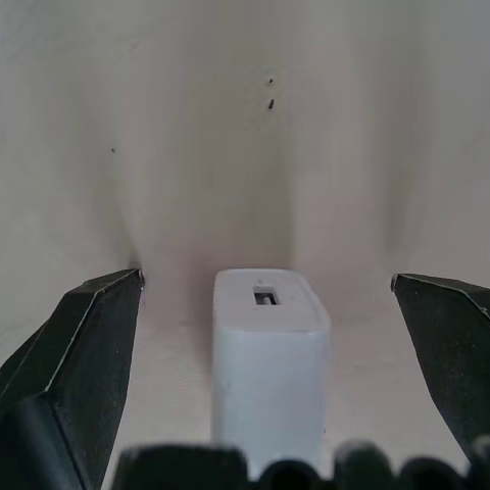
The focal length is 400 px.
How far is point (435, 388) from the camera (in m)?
0.086
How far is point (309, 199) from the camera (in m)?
0.105
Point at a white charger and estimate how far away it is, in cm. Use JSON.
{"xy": [270, 322], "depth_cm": 7.9}
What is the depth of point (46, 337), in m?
0.064
